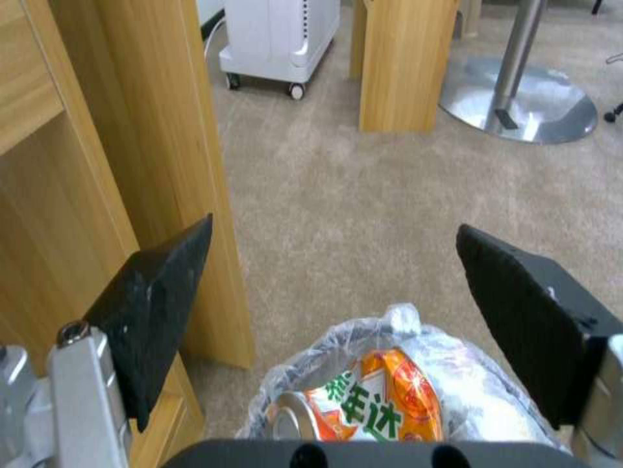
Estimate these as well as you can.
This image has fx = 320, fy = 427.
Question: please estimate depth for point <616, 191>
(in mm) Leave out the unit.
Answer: 888

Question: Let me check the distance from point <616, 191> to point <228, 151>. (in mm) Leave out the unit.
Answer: 1145

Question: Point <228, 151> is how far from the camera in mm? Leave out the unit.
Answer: 1007

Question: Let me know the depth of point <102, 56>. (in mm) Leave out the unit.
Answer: 314

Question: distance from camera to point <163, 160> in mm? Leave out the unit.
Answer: 362

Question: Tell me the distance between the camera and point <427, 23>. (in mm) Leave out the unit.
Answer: 839

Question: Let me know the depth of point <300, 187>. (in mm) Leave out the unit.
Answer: 903

